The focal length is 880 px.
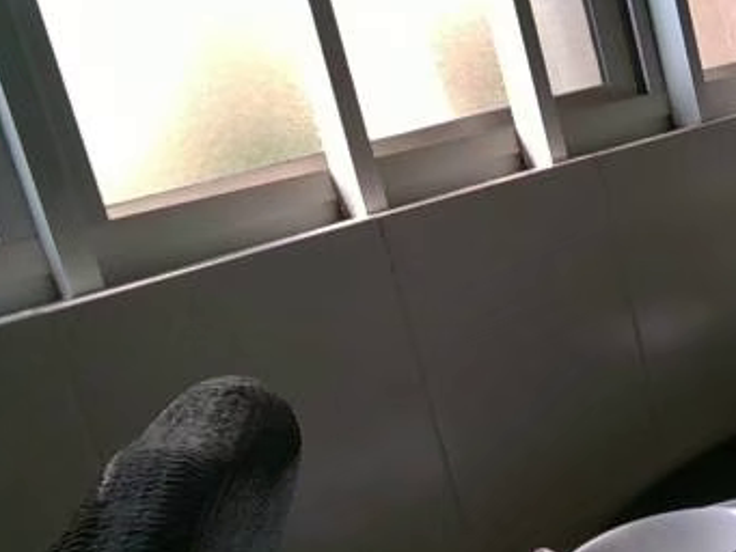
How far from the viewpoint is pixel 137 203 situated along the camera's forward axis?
0.551 meters

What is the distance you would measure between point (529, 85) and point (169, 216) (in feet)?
1.018

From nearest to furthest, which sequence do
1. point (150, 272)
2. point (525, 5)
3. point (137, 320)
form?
point (137, 320) → point (150, 272) → point (525, 5)

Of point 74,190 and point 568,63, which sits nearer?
point 74,190

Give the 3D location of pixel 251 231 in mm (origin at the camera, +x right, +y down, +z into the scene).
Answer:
(-72, -27, 571)

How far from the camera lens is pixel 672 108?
820 millimetres

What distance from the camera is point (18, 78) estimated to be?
488mm

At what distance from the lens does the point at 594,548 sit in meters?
0.429

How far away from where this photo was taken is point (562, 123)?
2.457 feet

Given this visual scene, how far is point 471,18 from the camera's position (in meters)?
0.725

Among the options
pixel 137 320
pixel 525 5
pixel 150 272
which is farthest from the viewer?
pixel 525 5

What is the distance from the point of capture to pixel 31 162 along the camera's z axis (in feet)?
1.603

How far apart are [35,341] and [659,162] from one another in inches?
18.77

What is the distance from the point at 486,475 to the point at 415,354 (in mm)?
95

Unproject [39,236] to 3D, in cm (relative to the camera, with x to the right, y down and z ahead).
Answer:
(-17.6, -2.1, 50.1)

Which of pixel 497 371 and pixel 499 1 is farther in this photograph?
pixel 499 1

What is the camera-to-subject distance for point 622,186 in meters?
0.653

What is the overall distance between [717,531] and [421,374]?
192 mm

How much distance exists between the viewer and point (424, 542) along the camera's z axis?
20.57 inches

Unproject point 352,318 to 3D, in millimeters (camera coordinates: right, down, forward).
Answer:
(-8, 24, 508)

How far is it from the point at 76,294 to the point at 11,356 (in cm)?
8.0

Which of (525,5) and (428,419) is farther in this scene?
(525,5)
